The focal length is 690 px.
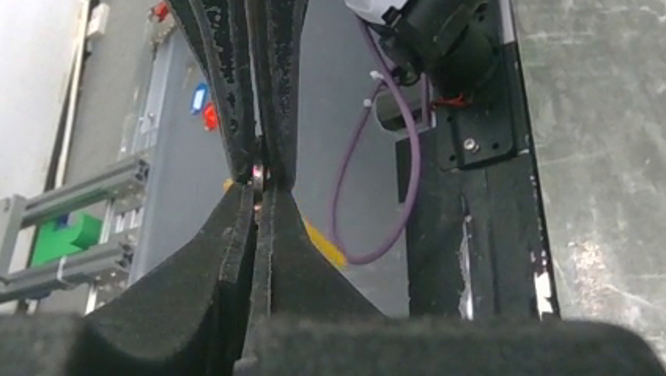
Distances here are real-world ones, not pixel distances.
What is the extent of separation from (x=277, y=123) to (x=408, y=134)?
530 millimetres

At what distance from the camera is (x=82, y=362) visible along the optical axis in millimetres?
36

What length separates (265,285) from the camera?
90mm

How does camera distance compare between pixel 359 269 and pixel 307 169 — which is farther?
pixel 307 169

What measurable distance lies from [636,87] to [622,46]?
0.137 ft

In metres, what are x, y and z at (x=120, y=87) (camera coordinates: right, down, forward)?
(-0.842, -0.397, 2.622)

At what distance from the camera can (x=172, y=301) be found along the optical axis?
8.3 centimetres

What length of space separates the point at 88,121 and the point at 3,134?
0.322m

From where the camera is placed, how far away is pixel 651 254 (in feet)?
1.634

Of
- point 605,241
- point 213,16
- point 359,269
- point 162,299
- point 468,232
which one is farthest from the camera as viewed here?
point 359,269

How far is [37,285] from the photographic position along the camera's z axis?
928mm

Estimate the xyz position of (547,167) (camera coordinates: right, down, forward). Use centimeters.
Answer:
(17.3, -1.8, 56.9)

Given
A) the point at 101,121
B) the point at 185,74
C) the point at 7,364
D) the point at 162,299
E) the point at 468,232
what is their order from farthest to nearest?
the point at 101,121 > the point at 185,74 > the point at 468,232 > the point at 162,299 > the point at 7,364

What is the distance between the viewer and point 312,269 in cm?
9.6

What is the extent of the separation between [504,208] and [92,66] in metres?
2.642

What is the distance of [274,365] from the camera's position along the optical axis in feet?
0.108

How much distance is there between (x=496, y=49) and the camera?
63.0cm

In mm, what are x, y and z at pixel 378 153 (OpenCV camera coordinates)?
(43, -35, 675)

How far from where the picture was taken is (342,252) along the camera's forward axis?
0.650 metres

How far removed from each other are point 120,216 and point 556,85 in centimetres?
58.0

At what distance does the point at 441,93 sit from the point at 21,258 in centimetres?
70.2

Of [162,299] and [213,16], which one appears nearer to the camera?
[162,299]

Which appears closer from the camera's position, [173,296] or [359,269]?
[173,296]
